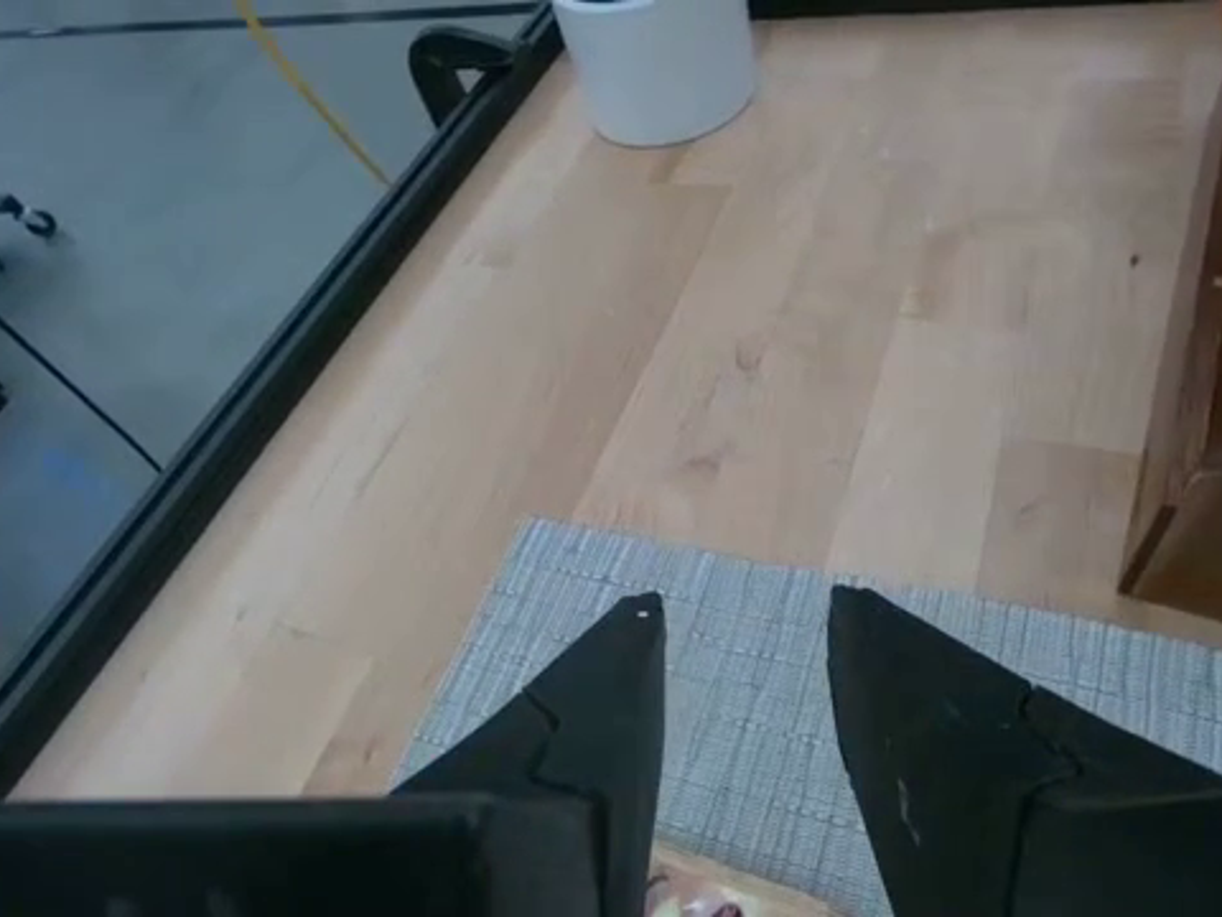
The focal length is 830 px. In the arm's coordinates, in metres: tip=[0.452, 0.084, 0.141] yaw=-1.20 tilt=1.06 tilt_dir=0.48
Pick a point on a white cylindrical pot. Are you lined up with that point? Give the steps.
White cylindrical pot: pixel (663, 52)
Going straight down, the gripper lands at: (809, 875)
Offset right in the image ≈ -0.024 m
Offset up in the image ≈ 0.343 m
Image right, in the arm's axes = (cos(yaw), sin(yaw)) = (cos(-1.20), sin(-1.20)) = (0.362, -0.932)
Image up, in the arm's axes = (-sin(yaw), cos(yaw)) = (0.932, 0.362)
Move = offset right × image right + offset up × image up = -0.024 × (0.362, -0.932) + 0.343 × (0.932, 0.362) = (0.311, 0.147) m
New position = tip + move = (0.452, 0.084) + (0.311, 0.147) = (0.763, 0.231) m
Length of the move = √(0.311² + 0.147²) = 0.344 m
Lined up (within 0.02 m)? 0.344 ≥ 0.02, so no
